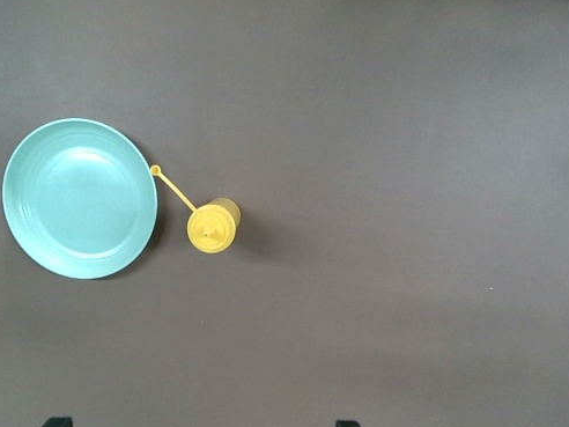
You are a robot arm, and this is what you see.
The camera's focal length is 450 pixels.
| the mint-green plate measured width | 19.8 centimeters |
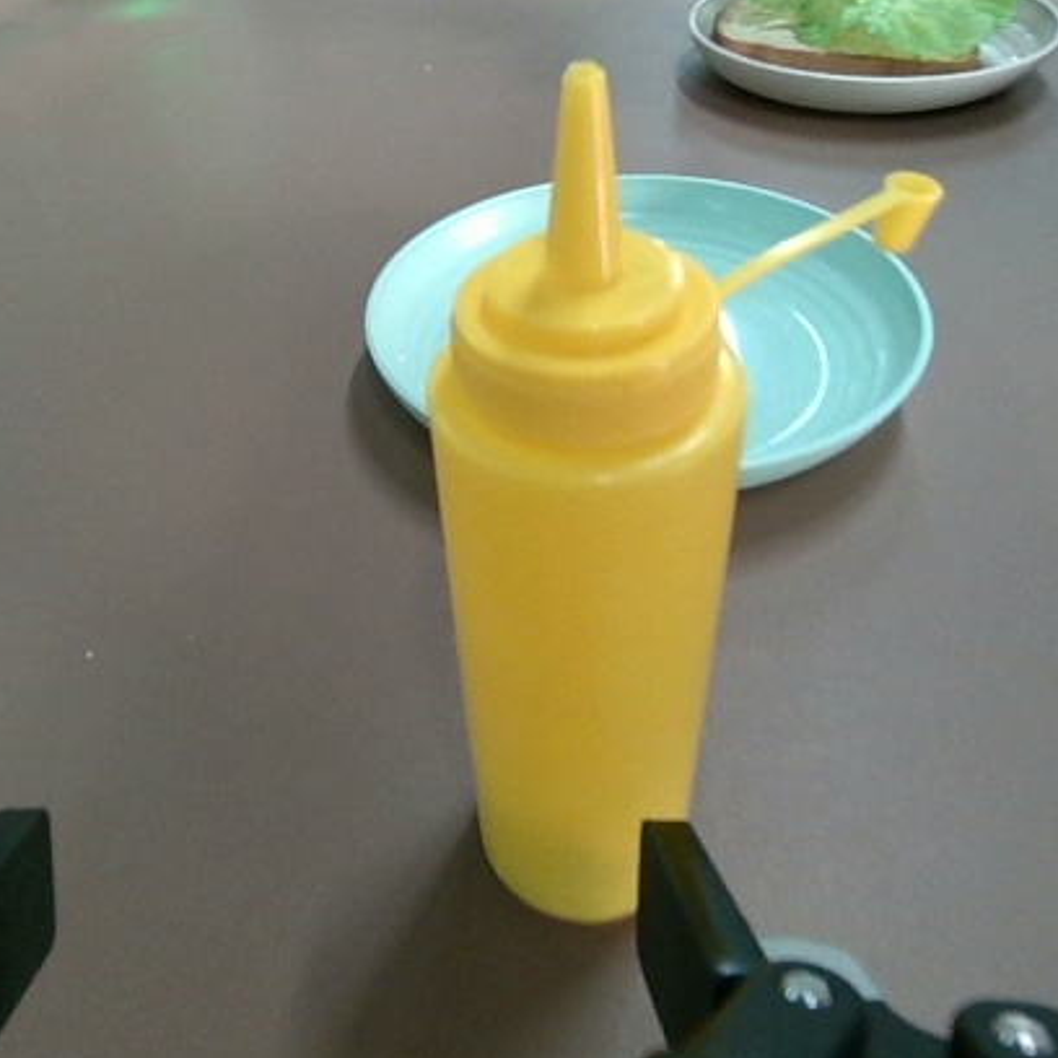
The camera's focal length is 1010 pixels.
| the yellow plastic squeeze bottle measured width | 4.5 centimeters |
